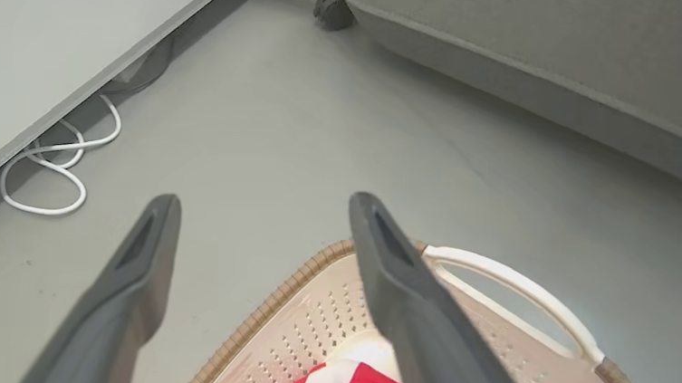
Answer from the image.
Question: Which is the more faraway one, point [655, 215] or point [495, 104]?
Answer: Farther: point [495, 104]

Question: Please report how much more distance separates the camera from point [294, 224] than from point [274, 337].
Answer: Roughly 7.3 in.

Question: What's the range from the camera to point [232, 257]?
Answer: 19.3 in or so.

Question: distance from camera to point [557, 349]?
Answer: Looks like 11.3 in.

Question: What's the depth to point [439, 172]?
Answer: Estimated at 21.0 in.

